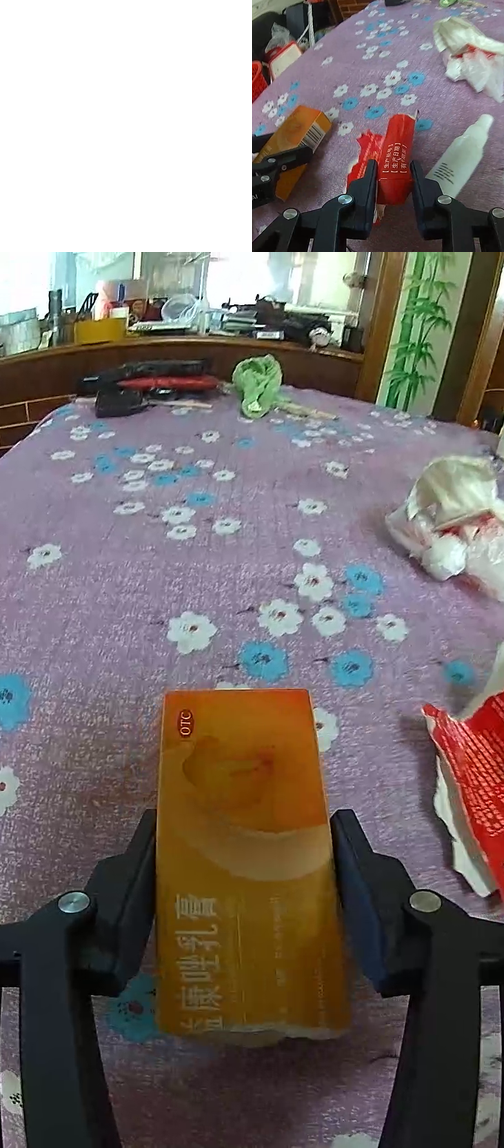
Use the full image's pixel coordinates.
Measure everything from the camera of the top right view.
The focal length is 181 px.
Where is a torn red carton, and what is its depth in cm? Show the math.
Pixel: (398, 144)
Edge pixels: (379, 158), (410, 160)
Apparent size = √((410 - 379)² + (160 - 158)²) = 31 px
Actual size ≈ 1.9 cm
Depth = focal length × actual size / apparent size = 181 × 1.9 / 31 = 11.1 cm
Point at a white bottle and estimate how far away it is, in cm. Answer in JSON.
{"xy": [462, 150], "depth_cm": 13.5}
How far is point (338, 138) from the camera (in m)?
0.200
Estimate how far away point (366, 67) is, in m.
0.285
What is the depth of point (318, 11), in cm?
102.5
